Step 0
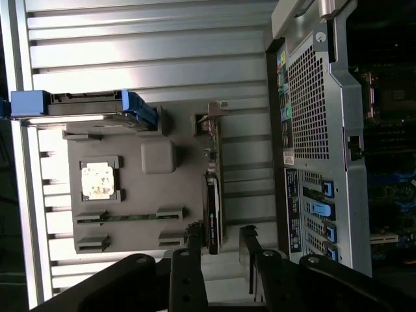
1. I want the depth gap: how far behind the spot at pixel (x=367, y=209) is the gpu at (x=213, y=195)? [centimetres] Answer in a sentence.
The distance from the camera to the gpu at (x=213, y=195) exceeds that to the spot at pixel (x=367, y=209) by 8.5 cm.
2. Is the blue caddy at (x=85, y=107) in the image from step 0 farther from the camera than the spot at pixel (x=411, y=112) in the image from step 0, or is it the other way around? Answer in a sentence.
Comparing the blue caddy at (x=85, y=107) in the image from step 0 with the spot at pixel (x=411, y=112) in the image from step 0, the object at greater depth is the spot at pixel (x=411, y=112) in the image from step 0.
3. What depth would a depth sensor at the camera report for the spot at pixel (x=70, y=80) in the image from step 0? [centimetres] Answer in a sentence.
The distance from the camera to the spot at pixel (x=70, y=80) in the image from step 0 comes out to 36.4 cm.
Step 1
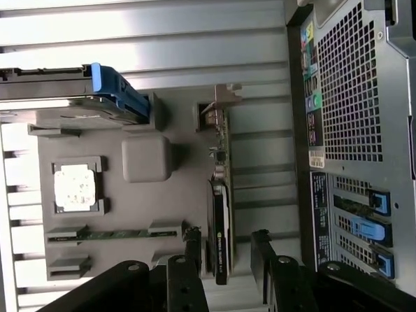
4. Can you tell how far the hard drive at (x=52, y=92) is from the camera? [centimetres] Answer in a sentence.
Seen from the camera, the hard drive at (x=52, y=92) lies at a depth of 16.2 cm.
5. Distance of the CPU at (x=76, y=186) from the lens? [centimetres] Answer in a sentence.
The CPU at (x=76, y=186) lies at roughly 29.6 cm from the camera.
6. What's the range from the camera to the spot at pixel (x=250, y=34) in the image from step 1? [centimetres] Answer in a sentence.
The distance from the camera to the spot at pixel (x=250, y=34) in the image from step 1 comes out to 31.3 cm.
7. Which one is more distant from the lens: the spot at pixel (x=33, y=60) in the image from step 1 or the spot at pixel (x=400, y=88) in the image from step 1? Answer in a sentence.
Of the spot at pixel (x=33, y=60) in the image from step 1 and the spot at pixel (x=400, y=88) in the image from step 1, the one sitting further away is the spot at pixel (x=33, y=60) in the image from step 1.
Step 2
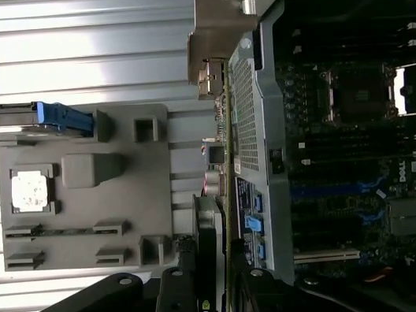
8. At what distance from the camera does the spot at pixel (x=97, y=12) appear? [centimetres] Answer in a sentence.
Judging by eye, the spot at pixel (x=97, y=12) is 39.2 cm from the camera.
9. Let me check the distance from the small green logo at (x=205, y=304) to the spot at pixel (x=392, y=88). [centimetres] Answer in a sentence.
The estimated distance from the spot at pixel (x=392, y=88) to the small green logo at (x=205, y=304) is 37.8 cm.
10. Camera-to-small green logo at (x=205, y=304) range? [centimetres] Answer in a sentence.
The distance between the lens and the small green logo at (x=205, y=304) is 13.2 cm.
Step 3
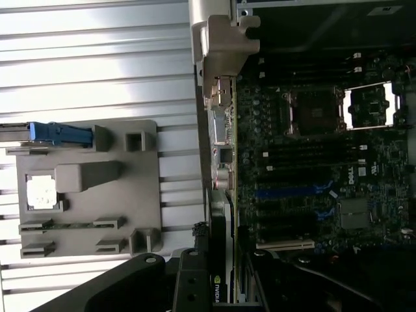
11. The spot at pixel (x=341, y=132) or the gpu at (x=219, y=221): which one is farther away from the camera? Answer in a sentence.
Comparing how far the spot at pixel (x=341, y=132) and the gpu at (x=219, y=221) are from the camera, the farther is the spot at pixel (x=341, y=132).
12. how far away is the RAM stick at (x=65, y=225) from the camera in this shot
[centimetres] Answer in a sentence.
Along the camera's viewing axis, the RAM stick at (x=65, y=225) is 38.7 cm out.
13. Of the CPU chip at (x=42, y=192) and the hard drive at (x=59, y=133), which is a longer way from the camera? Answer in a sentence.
From the camera's viewpoint, the farther of the CPU chip at (x=42, y=192) and the hard drive at (x=59, y=133) is the CPU chip.
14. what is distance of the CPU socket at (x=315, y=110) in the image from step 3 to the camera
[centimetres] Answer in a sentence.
Along the camera's viewing axis, the CPU socket at (x=315, y=110) in the image from step 3 is 38.5 cm out.
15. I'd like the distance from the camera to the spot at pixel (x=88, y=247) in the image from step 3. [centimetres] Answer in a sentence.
The distance from the camera to the spot at pixel (x=88, y=247) in the image from step 3 comes out to 39.9 cm.
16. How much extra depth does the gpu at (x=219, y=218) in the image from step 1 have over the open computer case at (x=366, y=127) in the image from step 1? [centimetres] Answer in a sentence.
The gpu at (x=219, y=218) in the image from step 1 is farther from the camera than the open computer case at (x=366, y=127) in the image from step 1 by 4.7 cm.
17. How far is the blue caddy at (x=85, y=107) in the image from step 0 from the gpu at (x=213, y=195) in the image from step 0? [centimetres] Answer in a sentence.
The blue caddy at (x=85, y=107) in the image from step 0 and the gpu at (x=213, y=195) in the image from step 0 are 15.7 cm apart.
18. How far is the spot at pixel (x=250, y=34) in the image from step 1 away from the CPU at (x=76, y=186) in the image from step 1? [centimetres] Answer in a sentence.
As the crow flies, the spot at pixel (x=250, y=34) in the image from step 1 to the CPU at (x=76, y=186) in the image from step 1 is 25.6 cm.
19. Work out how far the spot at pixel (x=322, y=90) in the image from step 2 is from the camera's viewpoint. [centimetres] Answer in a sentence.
Judging by eye, the spot at pixel (x=322, y=90) in the image from step 2 is 39.4 cm from the camera.
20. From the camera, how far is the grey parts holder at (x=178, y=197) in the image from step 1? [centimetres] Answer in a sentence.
The grey parts holder at (x=178, y=197) in the image from step 1 lies at roughly 31.4 cm from the camera.
